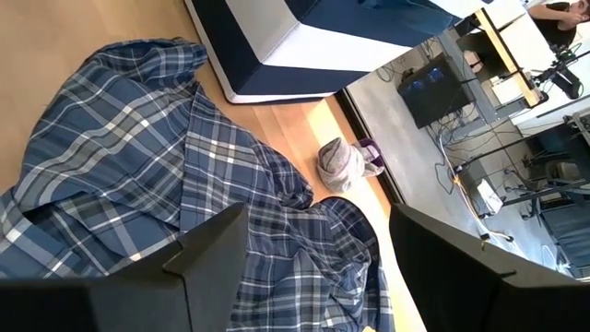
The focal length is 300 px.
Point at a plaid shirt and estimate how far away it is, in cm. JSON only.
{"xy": [138, 166], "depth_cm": 22.5}
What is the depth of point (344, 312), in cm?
28.8
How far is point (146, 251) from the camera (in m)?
0.194
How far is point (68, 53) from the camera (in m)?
0.277
